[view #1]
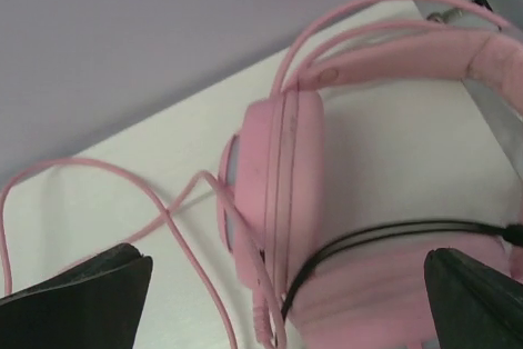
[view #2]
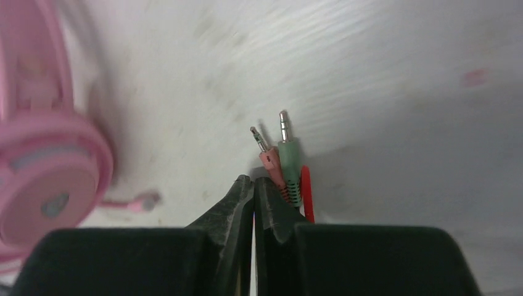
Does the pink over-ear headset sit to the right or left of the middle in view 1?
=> right
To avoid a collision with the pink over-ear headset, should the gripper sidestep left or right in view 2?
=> right
